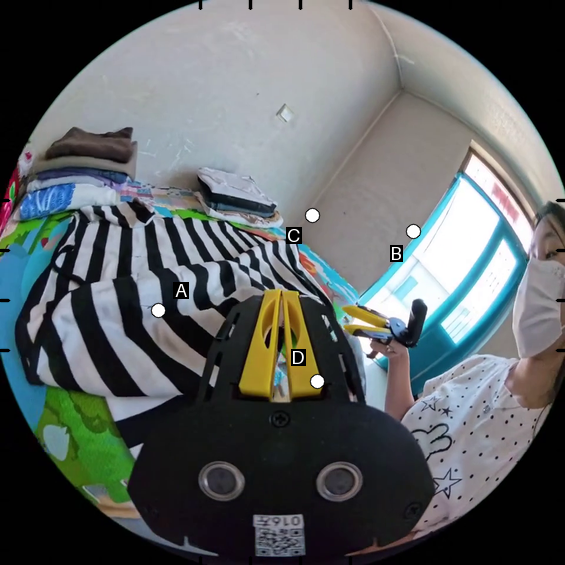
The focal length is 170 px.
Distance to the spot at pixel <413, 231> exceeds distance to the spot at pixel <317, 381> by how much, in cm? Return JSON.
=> {"answer_cm": 135.6}
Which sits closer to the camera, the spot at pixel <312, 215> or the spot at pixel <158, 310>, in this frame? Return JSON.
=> {"answer": "spot at pixel <158, 310>"}
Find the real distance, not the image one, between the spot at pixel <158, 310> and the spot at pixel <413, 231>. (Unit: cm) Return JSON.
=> {"answer_cm": 210.2}
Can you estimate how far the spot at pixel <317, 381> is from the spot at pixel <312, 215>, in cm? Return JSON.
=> {"answer_cm": 217.5}
